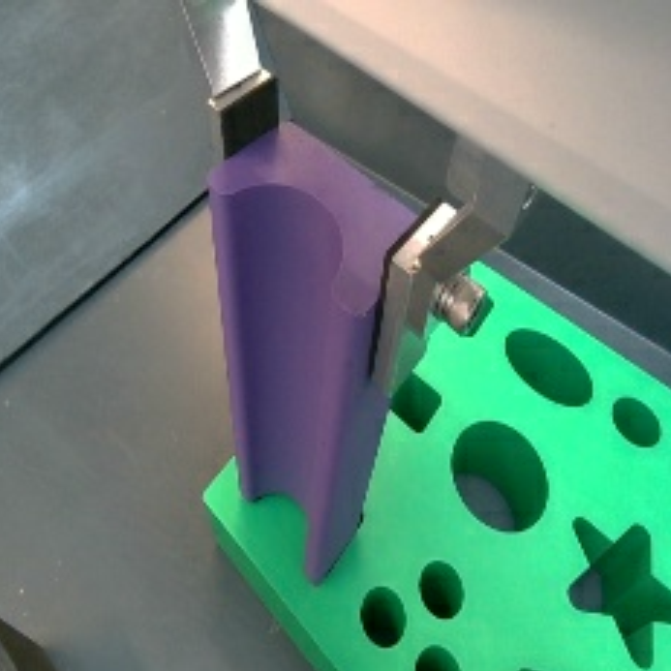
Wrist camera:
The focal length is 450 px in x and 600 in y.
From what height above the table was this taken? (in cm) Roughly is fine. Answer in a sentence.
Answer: It's 28 cm up.
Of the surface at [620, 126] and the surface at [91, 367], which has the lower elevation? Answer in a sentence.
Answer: It's the surface at [91, 367].
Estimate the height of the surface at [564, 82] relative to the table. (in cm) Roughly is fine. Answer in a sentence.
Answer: It's 25 cm up.
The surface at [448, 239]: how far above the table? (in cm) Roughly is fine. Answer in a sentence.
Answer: It's 21 cm up.
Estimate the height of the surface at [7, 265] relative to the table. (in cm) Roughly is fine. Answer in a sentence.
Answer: Its height is 4 cm.
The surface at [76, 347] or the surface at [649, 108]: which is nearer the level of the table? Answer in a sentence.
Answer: The surface at [76, 347] is lower.
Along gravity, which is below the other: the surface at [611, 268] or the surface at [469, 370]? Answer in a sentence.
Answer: The surface at [611, 268] is lower.
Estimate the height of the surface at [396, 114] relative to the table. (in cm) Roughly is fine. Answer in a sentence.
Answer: It's 4 cm up.
